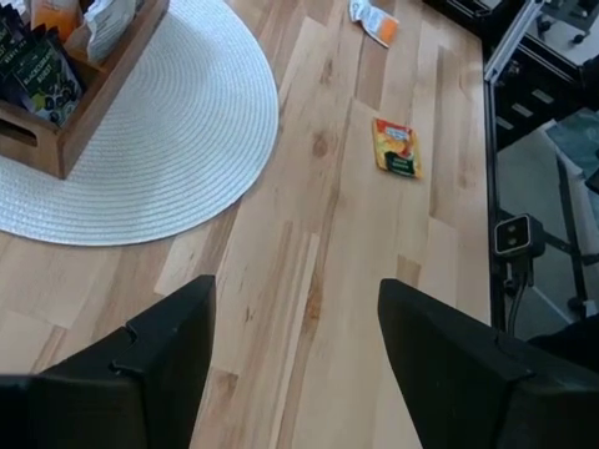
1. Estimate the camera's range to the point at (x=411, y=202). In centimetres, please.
49.9 cm
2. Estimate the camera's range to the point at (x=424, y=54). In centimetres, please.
65.5 cm
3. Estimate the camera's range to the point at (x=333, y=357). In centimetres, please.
36.9 cm
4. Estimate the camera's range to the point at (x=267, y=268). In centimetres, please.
37.4 cm
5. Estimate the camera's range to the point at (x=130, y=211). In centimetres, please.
33.4 cm
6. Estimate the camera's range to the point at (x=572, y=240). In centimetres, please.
232.8 cm
